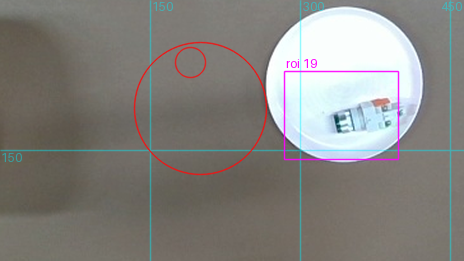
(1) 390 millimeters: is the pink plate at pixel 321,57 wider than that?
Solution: No
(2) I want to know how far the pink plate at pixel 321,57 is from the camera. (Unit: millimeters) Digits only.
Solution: 586
